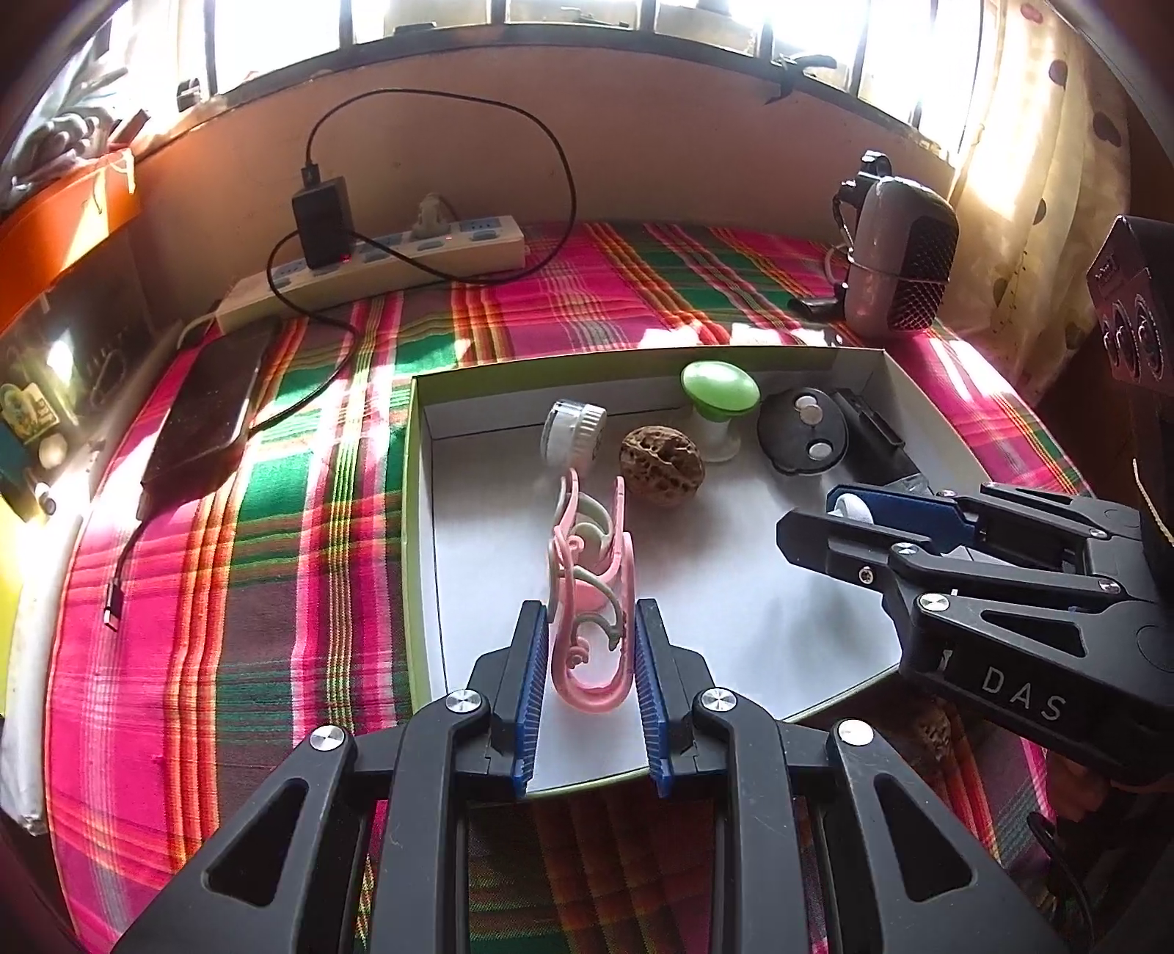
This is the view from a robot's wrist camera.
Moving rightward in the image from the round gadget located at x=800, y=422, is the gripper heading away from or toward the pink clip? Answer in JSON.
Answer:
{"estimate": "away from"}
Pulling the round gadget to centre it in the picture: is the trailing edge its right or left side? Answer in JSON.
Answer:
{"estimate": "right"}
